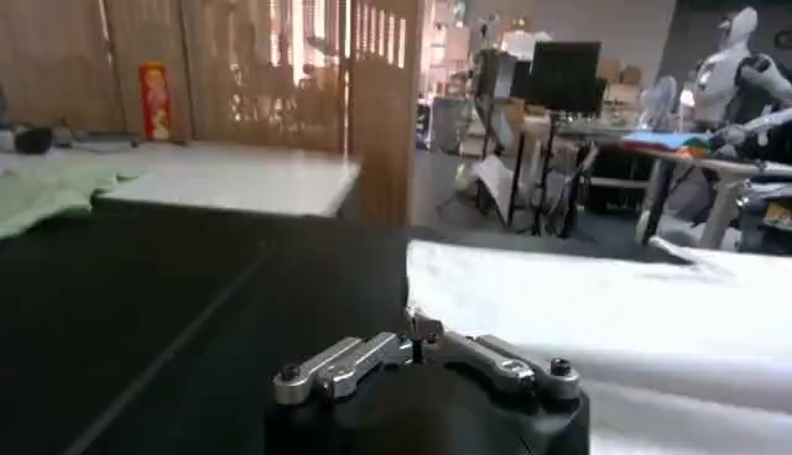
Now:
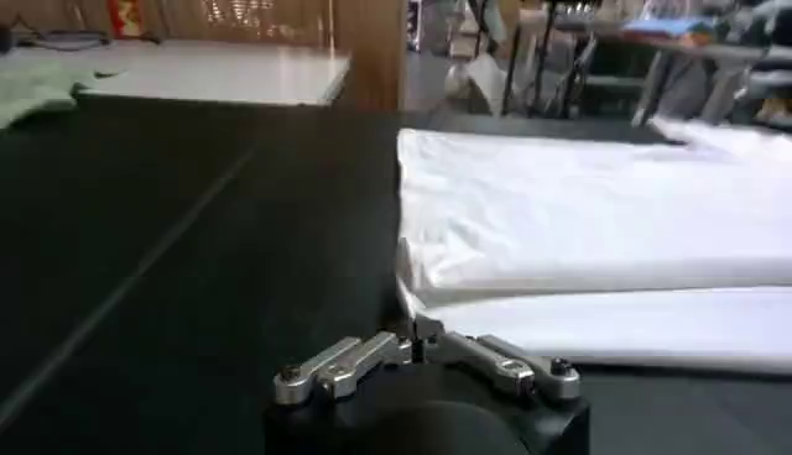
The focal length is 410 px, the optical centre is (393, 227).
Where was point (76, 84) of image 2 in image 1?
[96, 189]
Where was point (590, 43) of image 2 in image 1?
[592, 151]
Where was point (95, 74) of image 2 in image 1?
[117, 178]
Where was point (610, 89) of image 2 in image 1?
[615, 190]
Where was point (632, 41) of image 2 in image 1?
[632, 150]
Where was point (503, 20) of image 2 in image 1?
[508, 125]
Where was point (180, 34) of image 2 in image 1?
[205, 135]
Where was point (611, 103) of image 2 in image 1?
[617, 201]
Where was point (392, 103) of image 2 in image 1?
[401, 203]
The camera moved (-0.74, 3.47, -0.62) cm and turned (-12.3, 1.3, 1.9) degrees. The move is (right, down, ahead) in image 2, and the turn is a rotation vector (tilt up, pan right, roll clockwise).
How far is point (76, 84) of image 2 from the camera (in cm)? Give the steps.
Match in image 1: (96, 189)
Lens distortion: small
With the camera's turn undone = (96, 189) rotated by (12.3, -1.3, -1.9) degrees = (66, 106)
Shift in y = 106 - 84 = 22 px
Pixels from centre = 106 - 227 = -121 px
Depth = (focal length * move down - pixels from centre * move ahead) / shift = (410 * 3.47 - (-121) * (-0.62)) / 22 = (1422.7 - 75.02) / 22 = 1347.68 / 22 = 61.3 cm
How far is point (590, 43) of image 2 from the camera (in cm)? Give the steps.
Match in image 1: (592, 151)
Lens distortion: small
With the camera's turn undone = (592, 151) rotated by (12.3, -1.3, -1.9) degrees = (589, 49)
Shift in y = 49 - 43 = 6 px, too small to triangulate
Estimated depth ≈ 198.6 cm
